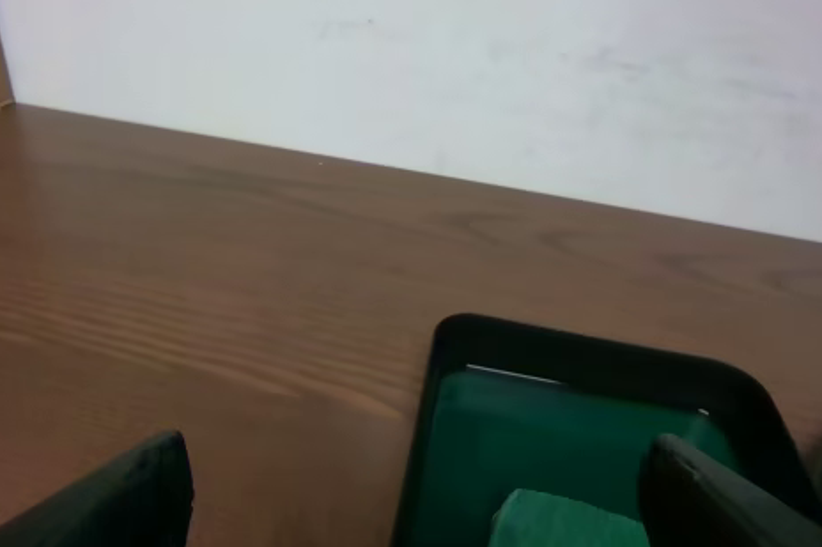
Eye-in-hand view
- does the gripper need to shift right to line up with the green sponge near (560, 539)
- Yep
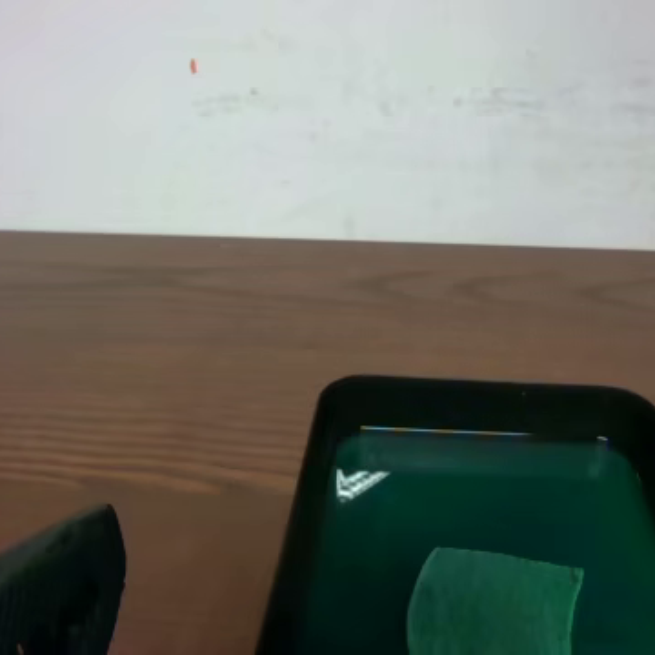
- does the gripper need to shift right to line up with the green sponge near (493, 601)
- Yep
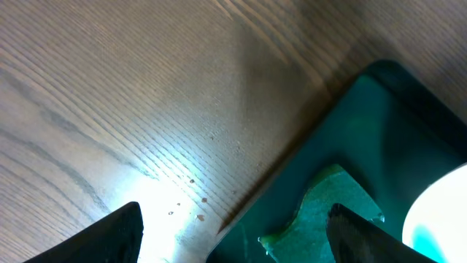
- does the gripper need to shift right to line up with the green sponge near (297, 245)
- Yep
